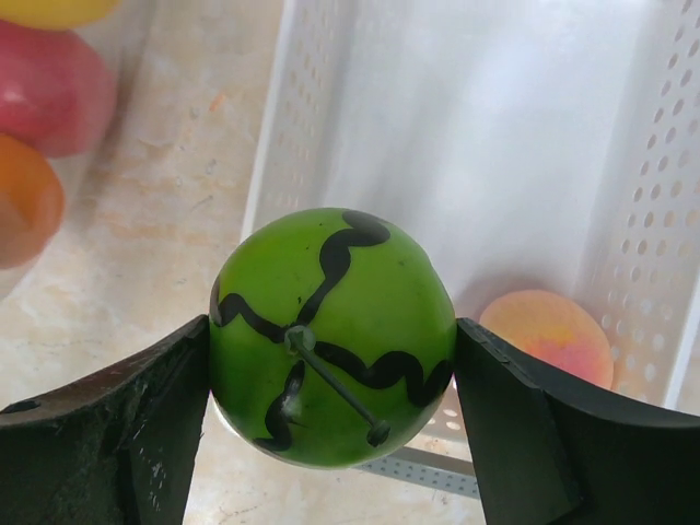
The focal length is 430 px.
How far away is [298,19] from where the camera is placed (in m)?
0.201

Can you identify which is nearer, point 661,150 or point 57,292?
point 661,150

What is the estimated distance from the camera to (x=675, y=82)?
0.227 m

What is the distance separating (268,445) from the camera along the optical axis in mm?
114

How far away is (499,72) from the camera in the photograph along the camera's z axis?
0.866 feet

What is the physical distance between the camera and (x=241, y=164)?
28.8cm

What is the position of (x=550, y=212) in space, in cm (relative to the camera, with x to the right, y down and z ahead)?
(12.5, -3.3, 26.6)

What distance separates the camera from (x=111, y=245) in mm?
302

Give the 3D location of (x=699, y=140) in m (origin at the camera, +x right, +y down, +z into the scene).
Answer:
(0.165, -0.059, 0.199)

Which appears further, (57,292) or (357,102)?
(57,292)

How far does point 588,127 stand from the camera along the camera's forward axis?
26.1 centimetres

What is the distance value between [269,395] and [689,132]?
0.765 ft

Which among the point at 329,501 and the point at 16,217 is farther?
the point at 329,501

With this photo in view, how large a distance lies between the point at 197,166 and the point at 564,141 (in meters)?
0.239

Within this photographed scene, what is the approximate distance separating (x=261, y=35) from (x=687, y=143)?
0.827ft

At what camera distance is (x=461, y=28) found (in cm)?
26.5

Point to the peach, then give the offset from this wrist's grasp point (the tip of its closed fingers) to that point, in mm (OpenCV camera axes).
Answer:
(546, 334), offset (101, 14, 62)

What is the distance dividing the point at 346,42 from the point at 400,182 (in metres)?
0.096
